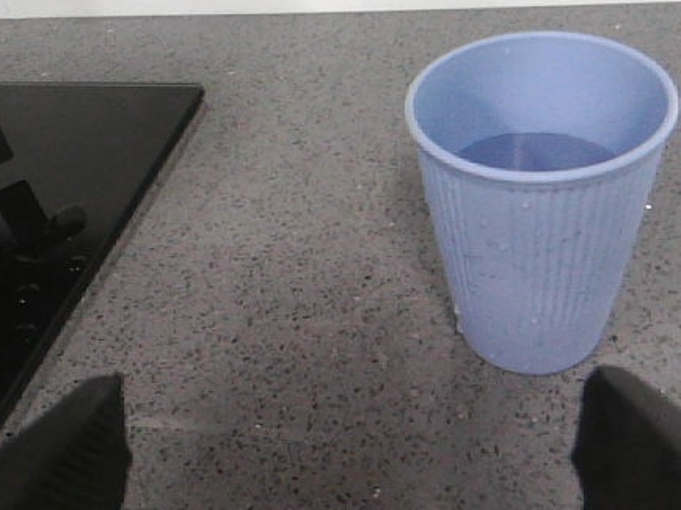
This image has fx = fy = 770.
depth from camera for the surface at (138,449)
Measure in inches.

11.6 in or so.

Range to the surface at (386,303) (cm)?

32.8 cm.

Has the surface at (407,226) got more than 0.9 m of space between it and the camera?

no

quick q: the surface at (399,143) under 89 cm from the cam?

yes

